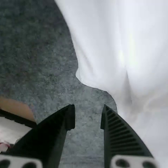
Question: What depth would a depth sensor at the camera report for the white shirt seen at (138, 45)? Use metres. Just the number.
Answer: 0.127

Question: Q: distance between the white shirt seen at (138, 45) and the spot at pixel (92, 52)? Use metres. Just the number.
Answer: 0.038

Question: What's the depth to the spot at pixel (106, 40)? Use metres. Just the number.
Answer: 0.128

